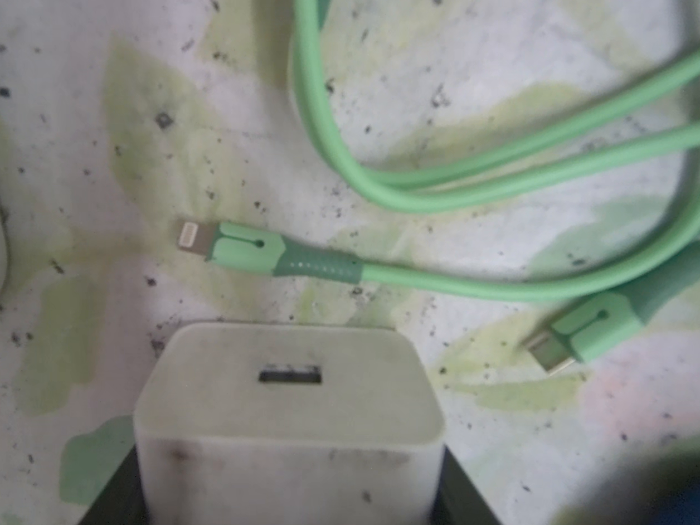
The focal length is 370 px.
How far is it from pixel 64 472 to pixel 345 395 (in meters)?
0.093

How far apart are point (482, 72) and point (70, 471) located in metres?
0.142

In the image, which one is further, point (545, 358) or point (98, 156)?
point (545, 358)

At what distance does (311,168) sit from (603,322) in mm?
68

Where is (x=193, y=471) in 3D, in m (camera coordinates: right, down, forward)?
(-0.026, 0.032, 0.062)

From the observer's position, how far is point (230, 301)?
87 millimetres

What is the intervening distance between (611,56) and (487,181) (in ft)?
0.095

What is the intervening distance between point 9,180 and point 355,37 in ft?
0.259

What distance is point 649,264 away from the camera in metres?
0.088

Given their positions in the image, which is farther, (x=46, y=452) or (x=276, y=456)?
(x=46, y=452)

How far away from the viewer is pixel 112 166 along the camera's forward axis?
2.83 inches

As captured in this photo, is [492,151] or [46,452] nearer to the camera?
[492,151]

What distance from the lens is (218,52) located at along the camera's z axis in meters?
0.066

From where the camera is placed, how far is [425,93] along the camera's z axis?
0.239 ft

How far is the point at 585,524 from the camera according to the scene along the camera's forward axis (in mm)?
121

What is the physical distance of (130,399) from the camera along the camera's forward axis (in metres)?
0.095

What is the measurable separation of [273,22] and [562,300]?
0.270 ft

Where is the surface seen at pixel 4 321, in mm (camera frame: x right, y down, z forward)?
(-86, 14, 84)

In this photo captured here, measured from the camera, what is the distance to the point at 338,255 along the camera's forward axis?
81mm

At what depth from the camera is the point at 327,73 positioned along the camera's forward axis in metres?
0.069

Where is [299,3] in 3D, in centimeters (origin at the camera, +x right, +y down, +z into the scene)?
(-0.9, -4.1, 5.9)
